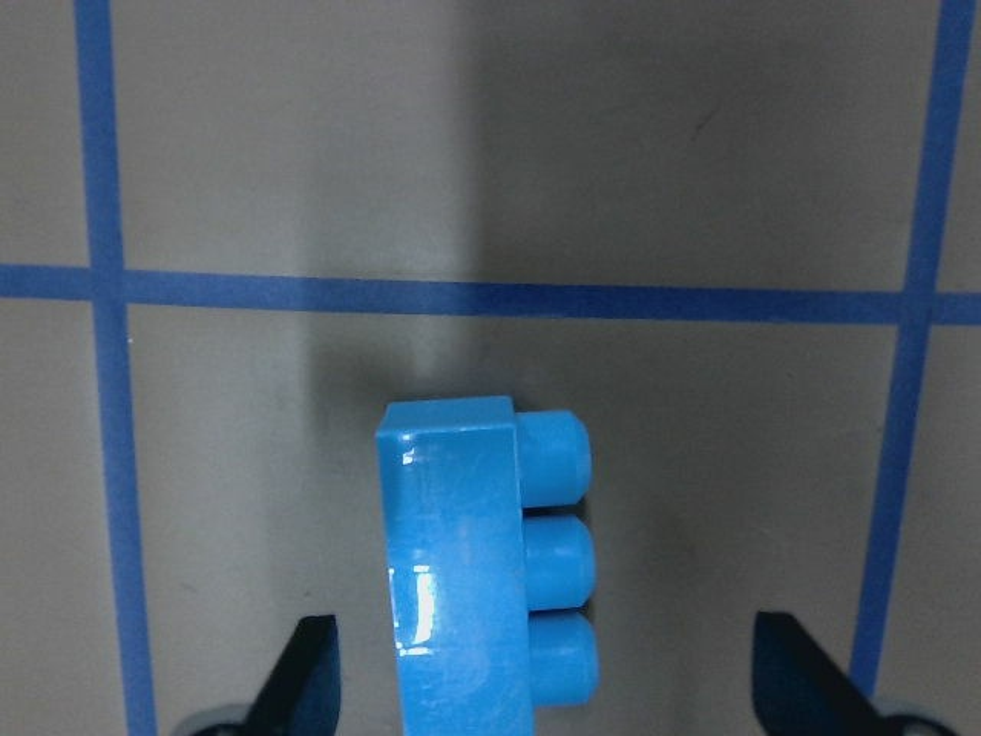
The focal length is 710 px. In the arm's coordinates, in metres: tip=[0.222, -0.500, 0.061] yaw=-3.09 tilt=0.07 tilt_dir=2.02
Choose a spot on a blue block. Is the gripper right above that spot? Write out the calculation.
Blue block: at (482, 574)
Going straight down, the gripper lands at: (536, 555)
Error right in the picture ≈ -0.015 m
Error up in the picture ≈ -0.003 m
Picture right, in the arm's axes = (cos(yaw), sin(yaw)) = (cos(-3.09), sin(-3.09)) = (-0.999, -0.052)
Picture up, in the arm's axes = (-sin(yaw), cos(yaw)) = (0.052, -0.999)
Move = error right × picture right + error up × picture up = -0.015 × (-0.999, -0.052) + (-0.003) × (0.052, -0.999) = (0.015, 0.004) m
Goal = tip + move = (0.222, -0.500) + (0.015, 0.004) = (0.237, -0.496) m
Length of the move = √(0.015² + 0.004²) = 0.016 m
Lined up (within 0.02 m)? 0.016 < 0.02, so yes
